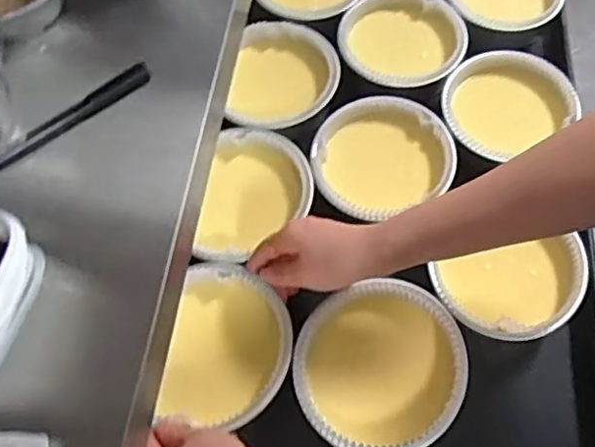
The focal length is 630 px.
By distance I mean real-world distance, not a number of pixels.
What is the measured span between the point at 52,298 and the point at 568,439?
0.410 m

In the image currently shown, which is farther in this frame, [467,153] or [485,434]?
[467,153]

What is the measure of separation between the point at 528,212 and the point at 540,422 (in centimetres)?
20.5

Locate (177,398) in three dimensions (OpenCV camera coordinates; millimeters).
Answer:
(-89, 132, 520)

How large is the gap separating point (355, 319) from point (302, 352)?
5.2 cm

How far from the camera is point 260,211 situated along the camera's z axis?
63.0 cm

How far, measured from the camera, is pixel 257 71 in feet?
2.193

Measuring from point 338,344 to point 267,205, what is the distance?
16.1 centimetres

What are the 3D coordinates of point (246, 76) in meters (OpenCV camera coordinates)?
(-0.052, -0.156, 0.666)

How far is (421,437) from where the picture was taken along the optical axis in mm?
494

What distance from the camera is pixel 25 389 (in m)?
0.401

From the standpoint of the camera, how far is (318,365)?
0.529 m

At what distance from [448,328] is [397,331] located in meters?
0.044

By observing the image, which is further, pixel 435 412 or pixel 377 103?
pixel 377 103

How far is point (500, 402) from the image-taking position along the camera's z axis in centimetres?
52.9

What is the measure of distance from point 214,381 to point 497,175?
0.277 m

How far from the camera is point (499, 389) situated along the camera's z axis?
1.740ft

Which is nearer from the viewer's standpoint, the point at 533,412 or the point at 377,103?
the point at 533,412

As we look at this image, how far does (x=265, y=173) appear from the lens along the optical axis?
0.624 meters

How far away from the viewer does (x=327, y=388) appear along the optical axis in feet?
1.712

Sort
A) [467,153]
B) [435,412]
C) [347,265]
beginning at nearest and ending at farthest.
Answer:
1. [347,265]
2. [435,412]
3. [467,153]

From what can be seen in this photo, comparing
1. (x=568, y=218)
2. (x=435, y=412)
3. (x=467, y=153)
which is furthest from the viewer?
(x=467, y=153)

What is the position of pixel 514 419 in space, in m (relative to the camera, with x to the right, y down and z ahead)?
(0.183, 0.163, 0.527)
